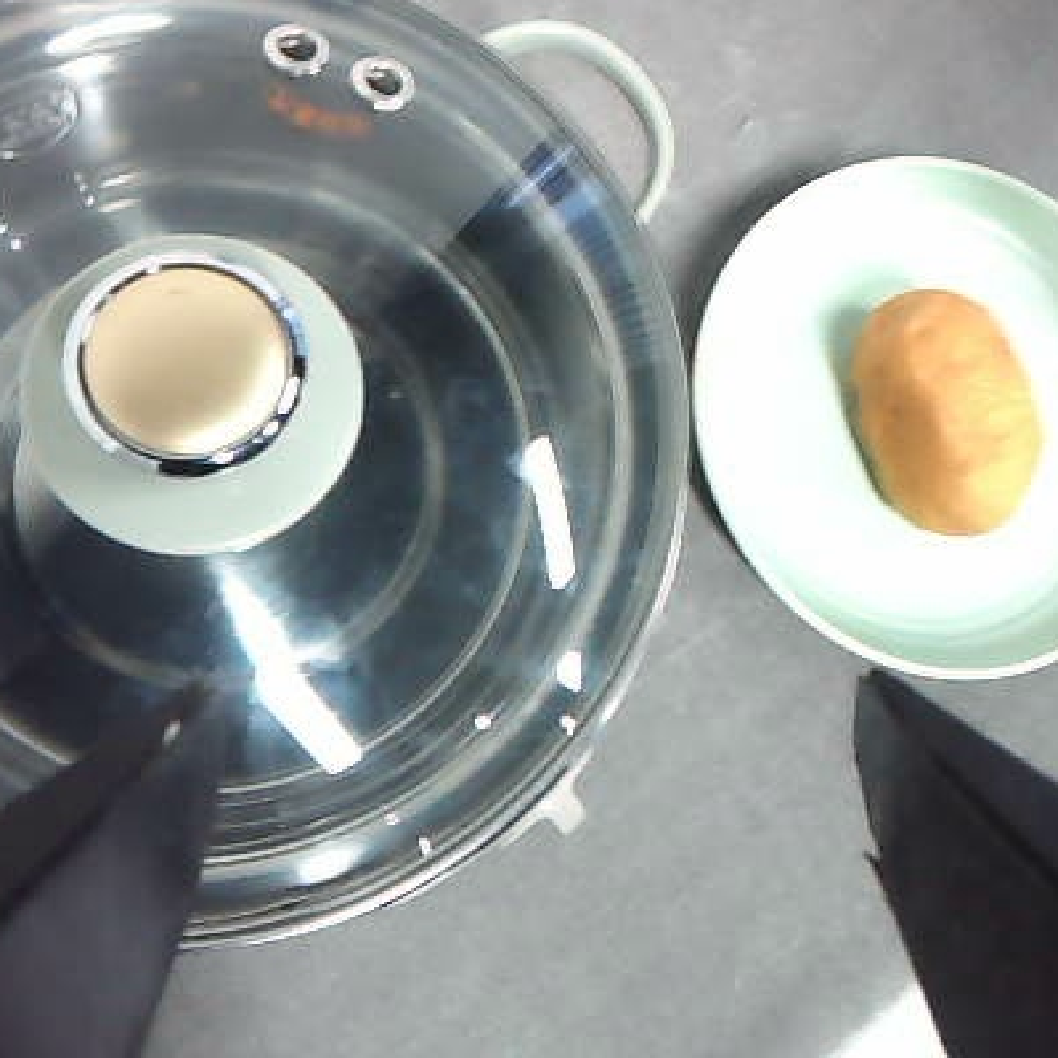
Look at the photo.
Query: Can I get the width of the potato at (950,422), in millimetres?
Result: Approx. 64 mm.
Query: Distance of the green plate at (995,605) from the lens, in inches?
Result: Approx. 18.7 in.
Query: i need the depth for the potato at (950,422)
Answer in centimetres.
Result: Approx. 43.5 cm.
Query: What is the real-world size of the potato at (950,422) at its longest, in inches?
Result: Approx. 3.6 in.
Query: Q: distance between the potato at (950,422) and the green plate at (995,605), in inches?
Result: Approx. 3.4 in.
